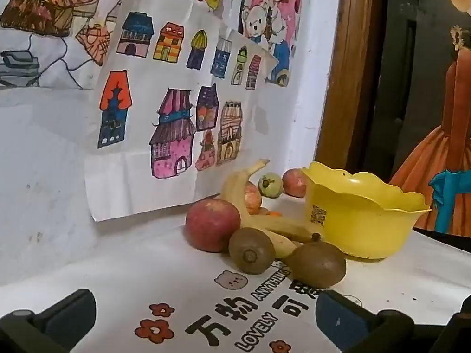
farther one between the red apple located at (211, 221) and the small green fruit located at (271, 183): the small green fruit
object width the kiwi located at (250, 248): 5.5 centimeters
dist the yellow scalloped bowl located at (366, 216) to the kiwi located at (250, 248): 16.8 centimeters
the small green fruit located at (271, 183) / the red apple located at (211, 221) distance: 31.6 centimeters
